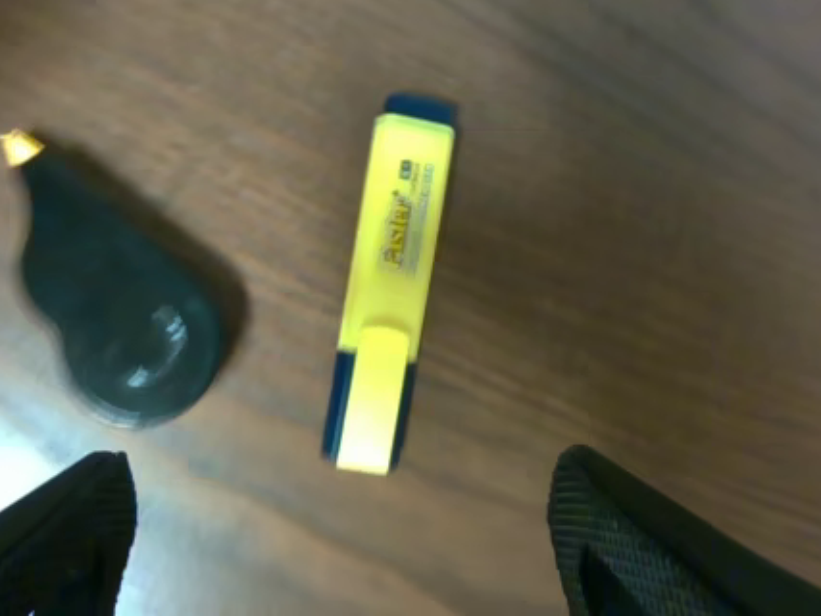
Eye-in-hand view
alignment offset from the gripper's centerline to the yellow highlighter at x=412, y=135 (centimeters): 2.3 to the right; 2.7 up
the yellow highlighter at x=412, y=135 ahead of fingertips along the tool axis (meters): 0.124
